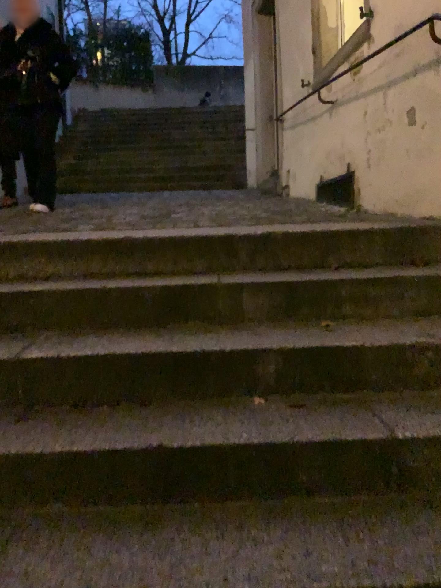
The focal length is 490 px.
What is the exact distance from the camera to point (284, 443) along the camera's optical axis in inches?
48.9

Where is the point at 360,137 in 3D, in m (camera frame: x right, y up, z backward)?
(0.88, 0.93, -3.07)

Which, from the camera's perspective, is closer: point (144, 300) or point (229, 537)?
point (229, 537)

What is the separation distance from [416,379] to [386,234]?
30.1 inches

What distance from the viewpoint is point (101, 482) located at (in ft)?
4.09

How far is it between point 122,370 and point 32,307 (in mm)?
517

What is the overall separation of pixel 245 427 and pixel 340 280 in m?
0.80

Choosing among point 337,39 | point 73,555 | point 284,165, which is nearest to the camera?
point 73,555

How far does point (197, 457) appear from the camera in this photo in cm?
124

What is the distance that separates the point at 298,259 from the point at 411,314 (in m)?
0.52

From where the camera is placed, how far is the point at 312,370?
4.99 ft

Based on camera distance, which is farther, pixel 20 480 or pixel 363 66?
pixel 363 66

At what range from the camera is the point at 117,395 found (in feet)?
5.00

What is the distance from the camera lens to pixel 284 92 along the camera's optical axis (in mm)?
4695

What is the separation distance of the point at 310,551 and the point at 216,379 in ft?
1.94

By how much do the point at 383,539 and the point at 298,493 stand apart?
0.24 meters

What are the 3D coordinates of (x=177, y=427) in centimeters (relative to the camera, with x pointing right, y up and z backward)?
(-11, -37, -130)

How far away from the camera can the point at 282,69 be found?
15.4 ft

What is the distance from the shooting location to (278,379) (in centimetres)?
152

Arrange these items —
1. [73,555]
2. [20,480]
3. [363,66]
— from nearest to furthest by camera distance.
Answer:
[73,555]
[20,480]
[363,66]

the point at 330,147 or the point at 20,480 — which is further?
the point at 330,147

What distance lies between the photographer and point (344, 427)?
1297mm

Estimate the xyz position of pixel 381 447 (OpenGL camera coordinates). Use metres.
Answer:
(0.41, -0.41, -1.25)
